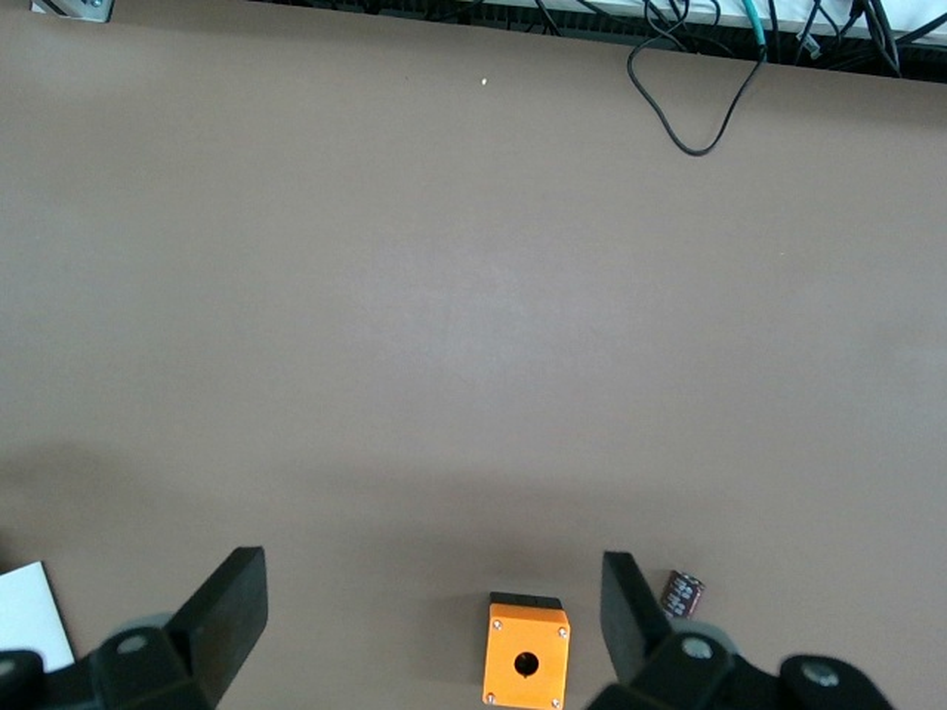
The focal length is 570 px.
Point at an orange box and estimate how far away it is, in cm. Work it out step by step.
Location: (527, 642)
Endpoints: (488, 648), (567, 655)
Size in the image = sqrt((567 - 488)^2 + (655 - 648)^2) = 79 px
Actual size: about 7.2 cm
Depth = focal length * actual size / size in the image = 570 * 7.2 / 79 = 51.9 cm
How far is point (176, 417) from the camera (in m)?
0.581
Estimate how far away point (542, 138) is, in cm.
58.8
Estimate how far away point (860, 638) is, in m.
0.567
